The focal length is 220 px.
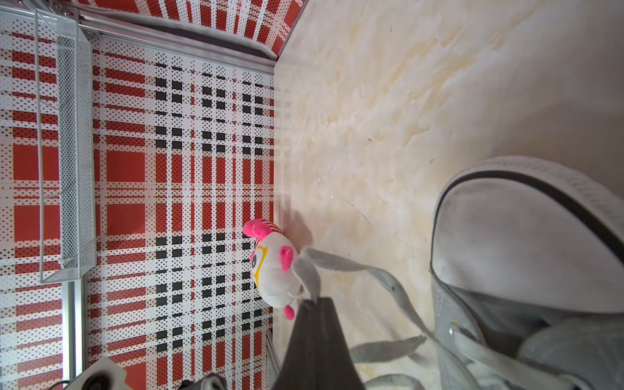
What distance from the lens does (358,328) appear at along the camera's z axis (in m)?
0.247

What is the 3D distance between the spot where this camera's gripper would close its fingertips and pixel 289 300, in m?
0.308

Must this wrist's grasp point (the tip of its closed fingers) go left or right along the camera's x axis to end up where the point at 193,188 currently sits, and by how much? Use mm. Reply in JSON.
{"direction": "left", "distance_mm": 321}

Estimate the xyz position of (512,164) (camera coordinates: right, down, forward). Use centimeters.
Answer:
(8.3, -1.0, 9.1)

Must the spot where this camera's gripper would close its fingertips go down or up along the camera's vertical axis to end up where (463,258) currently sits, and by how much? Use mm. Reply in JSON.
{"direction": "up", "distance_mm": 20}

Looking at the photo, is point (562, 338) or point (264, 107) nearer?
point (562, 338)

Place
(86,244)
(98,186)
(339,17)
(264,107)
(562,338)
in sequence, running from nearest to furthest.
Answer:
(562,338) < (339,17) < (86,244) < (98,186) < (264,107)

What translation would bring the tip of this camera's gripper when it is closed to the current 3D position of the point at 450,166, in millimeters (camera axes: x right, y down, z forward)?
(94, -67, 57)

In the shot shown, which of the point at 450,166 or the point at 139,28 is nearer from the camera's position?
the point at 450,166

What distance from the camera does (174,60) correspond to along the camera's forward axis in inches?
21.89

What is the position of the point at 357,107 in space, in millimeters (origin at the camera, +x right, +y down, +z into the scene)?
(50, -90, 252)

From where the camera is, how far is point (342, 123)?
28.1 centimetres

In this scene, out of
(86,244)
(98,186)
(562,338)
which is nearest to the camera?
(562,338)

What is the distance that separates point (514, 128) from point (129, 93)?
0.701m

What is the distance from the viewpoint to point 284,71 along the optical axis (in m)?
0.522

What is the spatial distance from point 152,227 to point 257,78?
0.471m

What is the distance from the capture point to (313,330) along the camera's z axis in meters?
0.076

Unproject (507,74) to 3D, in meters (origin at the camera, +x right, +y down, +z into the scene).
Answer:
(0.109, -0.062, 0.123)

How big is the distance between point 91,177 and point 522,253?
66.5 cm

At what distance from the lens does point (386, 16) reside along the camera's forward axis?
0.212 meters

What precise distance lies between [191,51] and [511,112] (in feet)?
2.211

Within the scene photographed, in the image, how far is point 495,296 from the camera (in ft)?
0.303

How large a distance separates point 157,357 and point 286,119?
0.642 metres

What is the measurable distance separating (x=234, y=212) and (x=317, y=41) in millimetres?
456

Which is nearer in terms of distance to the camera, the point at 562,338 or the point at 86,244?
the point at 562,338

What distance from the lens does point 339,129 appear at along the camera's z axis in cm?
28.7

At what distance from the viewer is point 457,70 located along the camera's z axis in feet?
0.487
